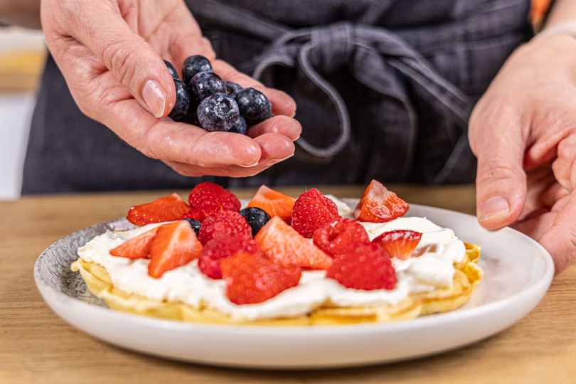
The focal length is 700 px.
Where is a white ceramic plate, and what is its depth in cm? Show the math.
Pixel: (311, 345)
Edge pixels: (66, 320), (542, 295)
Span in pixels = sqrt((542 - 66)^2 + (320 - 295)^2) = 477 px
Real span ≈ 16.6 cm
Depth = focal length * real span / span in pixels = 700 * 16.6 / 477 = 24.4 cm
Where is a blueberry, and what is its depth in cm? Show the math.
Pixel: (217, 112)
Edge pixels: (198, 119), (237, 107)
Span in pixels = sqrt((237 - 198)^2 + (119 - 107)^2) = 41 px
Real span ≈ 2.0 cm
Depth = focal length * real span / span in pixels = 700 * 2.0 / 41 = 34.1 cm
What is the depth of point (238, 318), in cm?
25.5
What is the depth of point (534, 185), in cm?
40.8
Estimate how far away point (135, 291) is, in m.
0.279
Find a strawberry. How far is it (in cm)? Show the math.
Pixel: (256, 278)
Edge pixels: (224, 277), (299, 279)
Span in pixels = sqrt((299 - 224)^2 + (279 - 277)^2) = 75 px
Real span ≈ 2.9 cm
Depth = focal length * real span / span in pixels = 700 * 2.9 / 75 = 27.1 cm
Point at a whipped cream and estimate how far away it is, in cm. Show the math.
Pixel: (291, 298)
Edge pixels: (87, 261), (454, 269)
Span in pixels = sqrt((454 - 87)^2 + (269 - 261)^2) = 367 px
Real span ≈ 14.6 cm
Depth = focal length * real span / span in pixels = 700 * 14.6 / 367 = 27.8 cm
